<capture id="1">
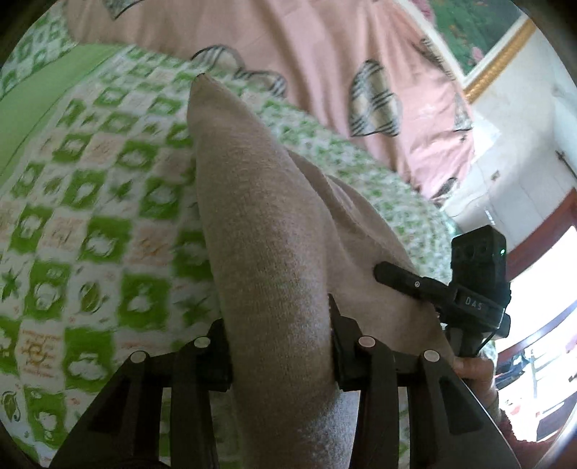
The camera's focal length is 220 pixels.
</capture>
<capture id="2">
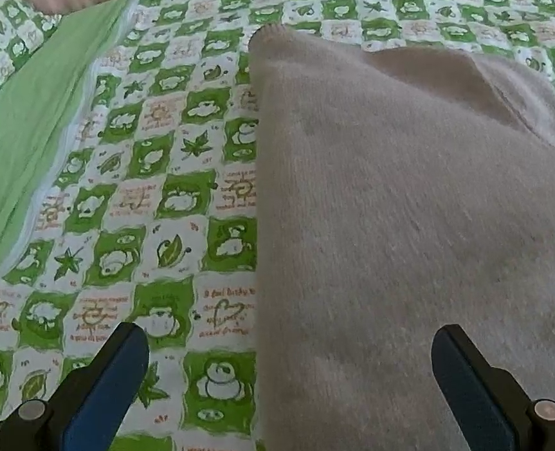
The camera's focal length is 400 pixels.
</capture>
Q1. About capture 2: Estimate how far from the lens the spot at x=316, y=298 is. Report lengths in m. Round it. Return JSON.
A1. {"result_m": 0.17}

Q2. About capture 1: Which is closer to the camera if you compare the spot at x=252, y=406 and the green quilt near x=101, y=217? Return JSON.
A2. {"result": "spot at x=252, y=406"}

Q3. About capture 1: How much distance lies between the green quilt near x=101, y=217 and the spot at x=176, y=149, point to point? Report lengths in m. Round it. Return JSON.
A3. {"result_m": 0.11}

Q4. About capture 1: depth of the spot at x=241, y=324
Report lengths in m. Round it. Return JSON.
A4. {"result_m": 0.08}

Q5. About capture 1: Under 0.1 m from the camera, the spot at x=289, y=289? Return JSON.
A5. {"result": true}

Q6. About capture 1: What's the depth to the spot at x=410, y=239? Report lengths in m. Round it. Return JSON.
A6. {"result_m": 0.44}

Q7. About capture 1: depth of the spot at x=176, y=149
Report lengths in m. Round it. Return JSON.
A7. {"result_m": 0.21}

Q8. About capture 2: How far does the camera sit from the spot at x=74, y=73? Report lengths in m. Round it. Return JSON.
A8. {"result_m": 0.40}

